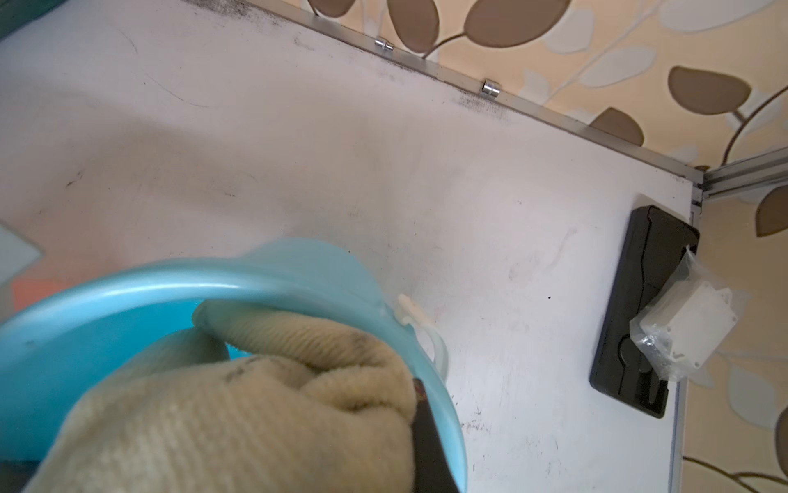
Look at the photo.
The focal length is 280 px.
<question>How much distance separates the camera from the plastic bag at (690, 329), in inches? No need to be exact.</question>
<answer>13 in or so.</answer>
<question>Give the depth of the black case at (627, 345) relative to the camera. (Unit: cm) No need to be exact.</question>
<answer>Approximately 35 cm.</answer>
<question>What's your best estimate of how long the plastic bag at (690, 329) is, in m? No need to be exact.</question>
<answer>Somewhere around 0.13 m.</answer>
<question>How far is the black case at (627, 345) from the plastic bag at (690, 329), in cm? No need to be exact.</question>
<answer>Somewhere around 6 cm.</answer>
